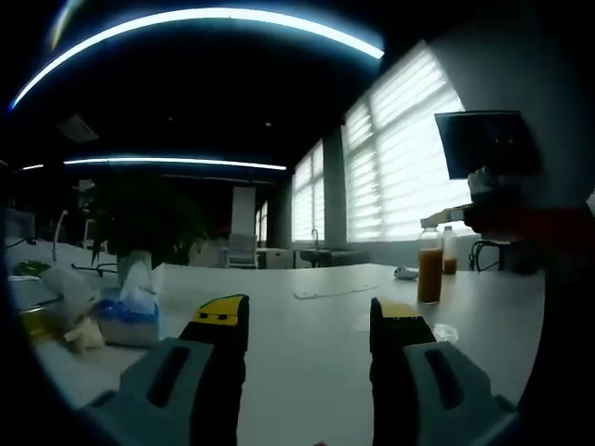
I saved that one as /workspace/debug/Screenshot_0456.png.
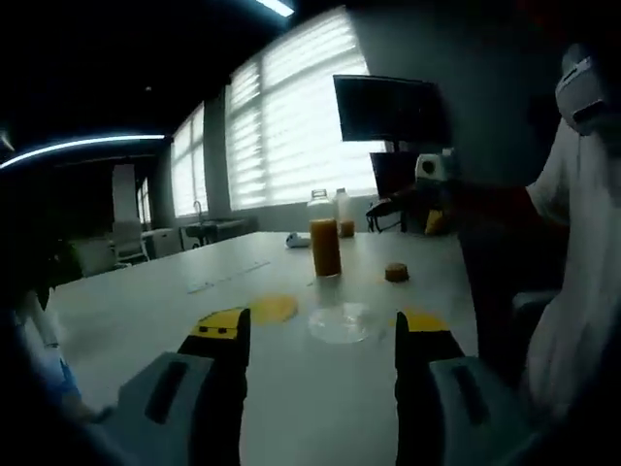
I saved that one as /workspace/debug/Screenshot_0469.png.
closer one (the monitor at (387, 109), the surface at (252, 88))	monitor at (387, 109)
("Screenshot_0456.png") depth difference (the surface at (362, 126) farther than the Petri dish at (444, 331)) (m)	2.1
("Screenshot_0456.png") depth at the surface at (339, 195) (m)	2.8
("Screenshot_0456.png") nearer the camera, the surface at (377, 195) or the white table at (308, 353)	white table at (308, 353)
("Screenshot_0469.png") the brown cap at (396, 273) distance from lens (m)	0.4
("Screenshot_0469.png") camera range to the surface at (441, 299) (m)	0.3
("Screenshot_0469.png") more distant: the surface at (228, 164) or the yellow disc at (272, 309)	surface at (228, 164)
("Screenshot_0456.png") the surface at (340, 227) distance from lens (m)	2.7
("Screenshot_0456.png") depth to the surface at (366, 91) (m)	2.2
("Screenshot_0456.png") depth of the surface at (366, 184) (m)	2.2
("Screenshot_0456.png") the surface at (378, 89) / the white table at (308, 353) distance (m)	2.6
